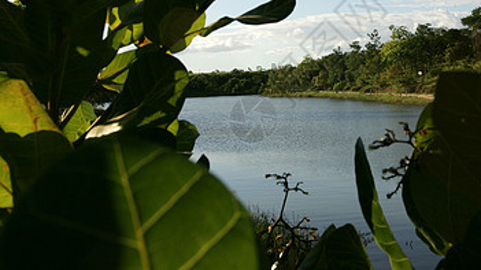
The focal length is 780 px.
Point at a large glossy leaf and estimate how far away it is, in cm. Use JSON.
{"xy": [439, 189], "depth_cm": 83.9}
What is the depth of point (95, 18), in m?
0.847
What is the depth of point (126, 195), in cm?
83.1
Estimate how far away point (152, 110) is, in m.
0.846
